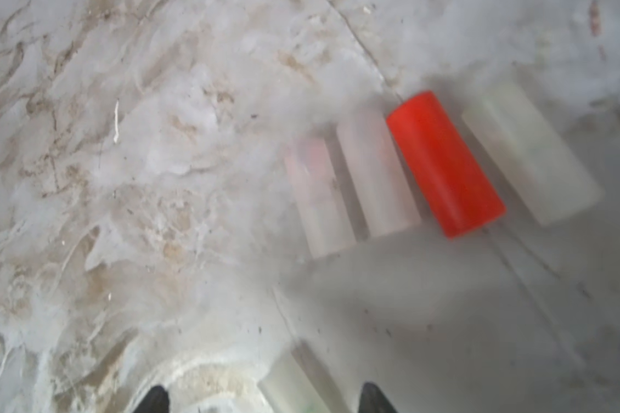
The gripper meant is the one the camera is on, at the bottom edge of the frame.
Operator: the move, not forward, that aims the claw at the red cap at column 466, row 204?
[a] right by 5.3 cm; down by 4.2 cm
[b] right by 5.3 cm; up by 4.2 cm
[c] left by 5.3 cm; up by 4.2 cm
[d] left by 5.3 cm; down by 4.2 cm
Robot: b
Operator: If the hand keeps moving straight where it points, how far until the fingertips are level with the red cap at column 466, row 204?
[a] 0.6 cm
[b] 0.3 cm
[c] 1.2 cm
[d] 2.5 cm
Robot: d
